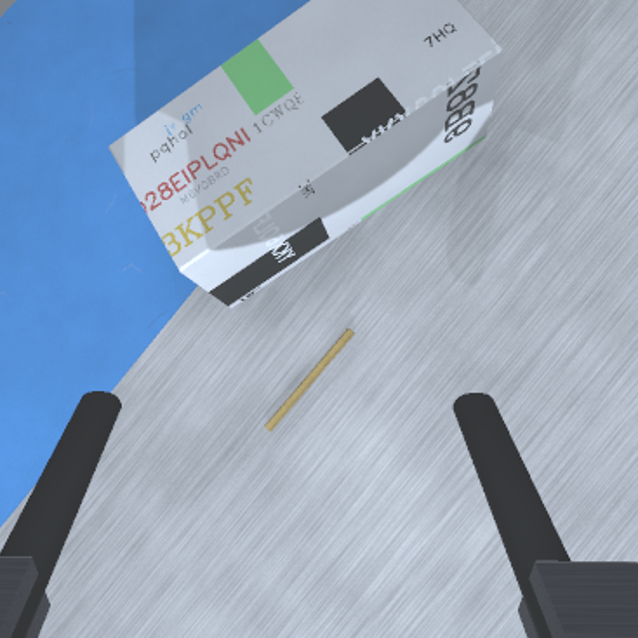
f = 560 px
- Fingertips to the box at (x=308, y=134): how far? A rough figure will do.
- roughly 85 millimeters
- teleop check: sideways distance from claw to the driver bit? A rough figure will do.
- right by 8 millimeters
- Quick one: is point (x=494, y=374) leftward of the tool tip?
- no
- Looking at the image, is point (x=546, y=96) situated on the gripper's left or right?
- right
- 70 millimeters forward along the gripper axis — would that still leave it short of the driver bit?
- no
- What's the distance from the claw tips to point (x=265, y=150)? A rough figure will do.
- roughly 81 millimeters
